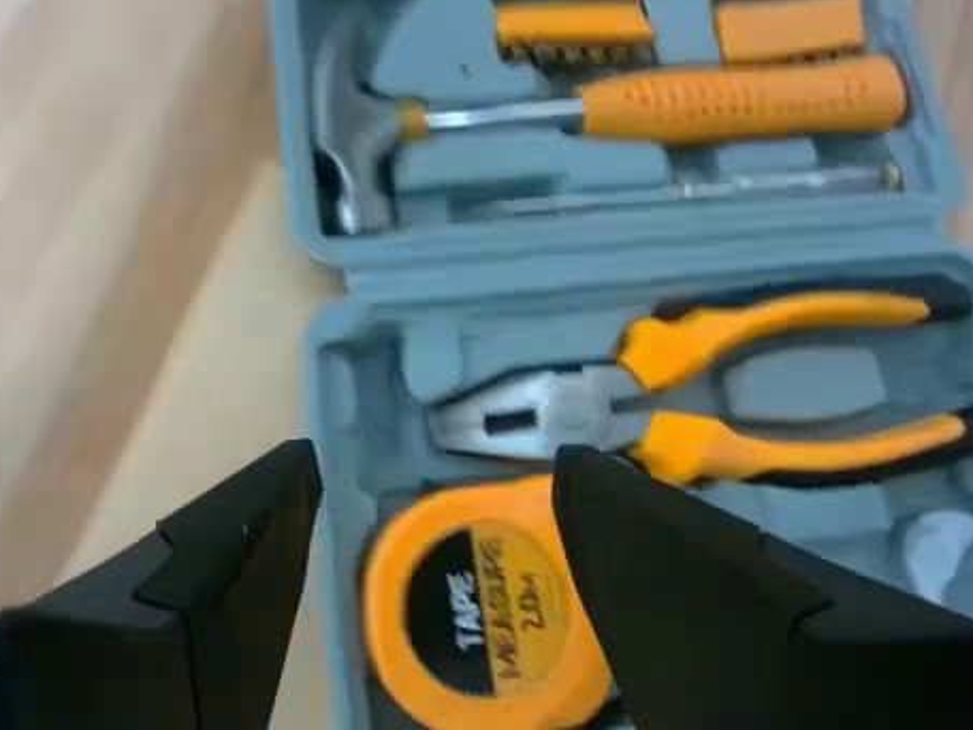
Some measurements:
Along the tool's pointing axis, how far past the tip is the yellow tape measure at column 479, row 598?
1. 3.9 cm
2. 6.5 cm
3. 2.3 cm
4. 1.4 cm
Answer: 1
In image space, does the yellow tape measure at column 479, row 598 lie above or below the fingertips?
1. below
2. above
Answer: 1
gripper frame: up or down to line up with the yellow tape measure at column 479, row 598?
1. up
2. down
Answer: 2
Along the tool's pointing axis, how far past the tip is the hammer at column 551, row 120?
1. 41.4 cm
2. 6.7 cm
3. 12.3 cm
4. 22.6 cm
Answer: 3
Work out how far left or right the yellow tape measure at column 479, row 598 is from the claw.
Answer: 1.3 cm right
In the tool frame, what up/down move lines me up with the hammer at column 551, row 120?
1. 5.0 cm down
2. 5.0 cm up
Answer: 2
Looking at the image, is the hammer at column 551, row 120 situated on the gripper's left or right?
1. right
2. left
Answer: 1
